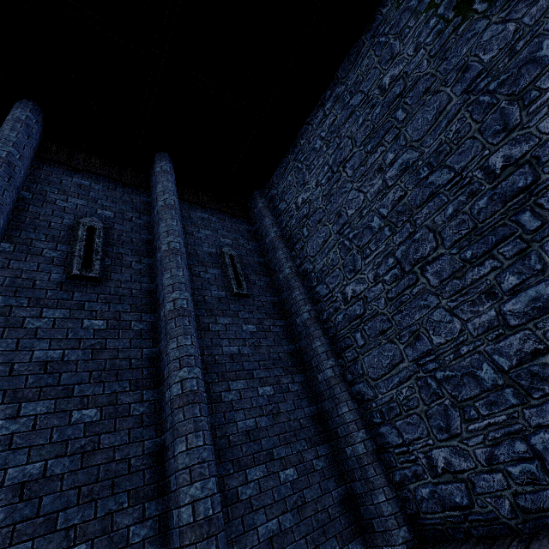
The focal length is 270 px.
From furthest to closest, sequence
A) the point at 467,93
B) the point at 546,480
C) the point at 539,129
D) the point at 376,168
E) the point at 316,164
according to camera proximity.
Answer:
the point at 316,164 → the point at 376,168 → the point at 467,93 → the point at 539,129 → the point at 546,480

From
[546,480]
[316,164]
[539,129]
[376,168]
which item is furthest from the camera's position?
[316,164]

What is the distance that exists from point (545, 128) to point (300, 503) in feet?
23.3

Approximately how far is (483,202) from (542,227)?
0.89 m

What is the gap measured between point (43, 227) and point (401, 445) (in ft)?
26.2

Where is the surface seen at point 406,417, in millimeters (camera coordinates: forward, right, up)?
(5023, 2410, -2614)

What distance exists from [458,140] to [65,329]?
7.54m

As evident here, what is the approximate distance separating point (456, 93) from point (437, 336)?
4.48 m

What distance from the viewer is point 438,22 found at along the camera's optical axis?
18.3 feet

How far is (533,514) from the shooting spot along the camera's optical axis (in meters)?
3.58

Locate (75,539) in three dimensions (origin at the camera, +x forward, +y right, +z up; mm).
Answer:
(3189, -2307, -3075)

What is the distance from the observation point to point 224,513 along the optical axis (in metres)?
4.09

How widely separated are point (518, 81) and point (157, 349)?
7.56 m

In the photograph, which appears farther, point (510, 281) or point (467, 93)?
point (467, 93)

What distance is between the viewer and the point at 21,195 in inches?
221

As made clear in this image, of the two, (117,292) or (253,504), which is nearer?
(253,504)

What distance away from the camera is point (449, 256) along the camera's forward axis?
4809mm

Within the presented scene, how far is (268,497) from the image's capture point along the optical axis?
14.9 feet

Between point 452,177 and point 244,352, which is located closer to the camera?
point 452,177

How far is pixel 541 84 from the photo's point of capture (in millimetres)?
4125

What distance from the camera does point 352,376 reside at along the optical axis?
6.04 metres

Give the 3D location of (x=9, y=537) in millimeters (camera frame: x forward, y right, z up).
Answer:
(2955, -2849, -2830)

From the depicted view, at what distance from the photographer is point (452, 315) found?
4.65m
